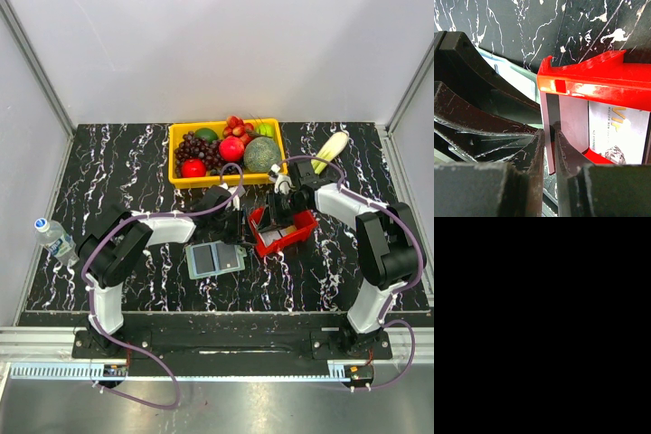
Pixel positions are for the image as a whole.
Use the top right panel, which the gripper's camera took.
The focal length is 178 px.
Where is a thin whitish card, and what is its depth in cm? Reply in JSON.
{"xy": [545, 113], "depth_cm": 13.3}
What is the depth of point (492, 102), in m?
0.163
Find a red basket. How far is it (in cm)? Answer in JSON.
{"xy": [623, 86], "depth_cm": 7.4}
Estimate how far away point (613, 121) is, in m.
0.152
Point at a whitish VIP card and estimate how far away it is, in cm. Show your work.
Position in the image: (618, 131)
Edges: (589, 129), (645, 140)
Apparent span = sqrt((645 - 589)**2 + (140 - 129)**2) = 57 px
Real span ~ 5.2 cm
Depth = focal length * real span / apparent span = 178 * 5.2 / 57 = 16.2 cm
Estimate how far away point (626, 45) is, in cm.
13.6
